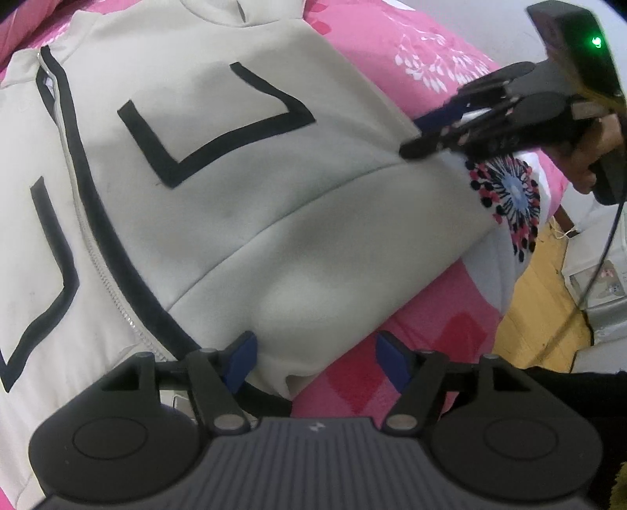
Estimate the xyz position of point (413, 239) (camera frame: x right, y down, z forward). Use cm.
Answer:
(6.3, -2.0, 18.0)

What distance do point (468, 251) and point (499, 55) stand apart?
1079 mm

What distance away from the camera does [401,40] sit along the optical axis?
28.8 cm

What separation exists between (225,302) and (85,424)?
0.342 ft

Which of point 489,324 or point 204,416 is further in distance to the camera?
point 489,324

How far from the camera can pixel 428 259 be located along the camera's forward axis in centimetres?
17.9

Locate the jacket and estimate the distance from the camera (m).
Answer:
[234, 177], 0.166 m

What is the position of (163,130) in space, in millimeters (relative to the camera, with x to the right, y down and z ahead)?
(-108, -102, 175)

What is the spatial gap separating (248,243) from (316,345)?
66 millimetres

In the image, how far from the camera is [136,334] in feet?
0.447

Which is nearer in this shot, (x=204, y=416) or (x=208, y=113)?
(x=204, y=416)

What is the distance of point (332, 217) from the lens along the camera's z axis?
0.172 meters

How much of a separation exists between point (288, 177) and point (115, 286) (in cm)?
12.3

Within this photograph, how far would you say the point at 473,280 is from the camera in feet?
0.630

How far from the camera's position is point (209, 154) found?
0.170 meters

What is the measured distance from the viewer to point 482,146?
0.142m

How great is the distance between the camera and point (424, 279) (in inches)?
6.95
